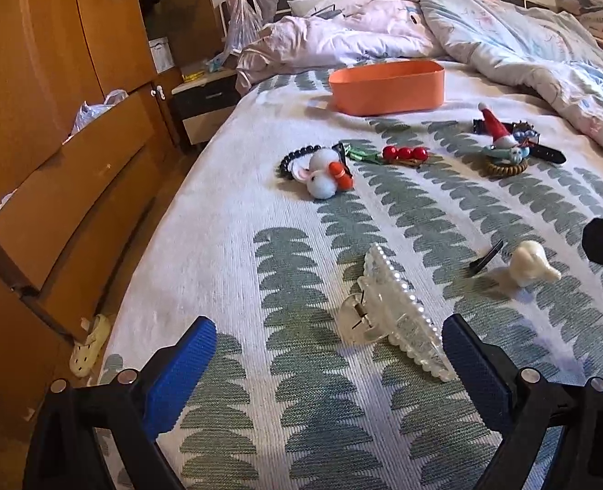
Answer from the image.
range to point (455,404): 12.3 centimetres
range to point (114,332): 22.7 centimetres
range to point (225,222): 26.7 centimetres
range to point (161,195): 126.1 centimetres
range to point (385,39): 71.7 centimetres
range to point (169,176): 139.7 centimetres
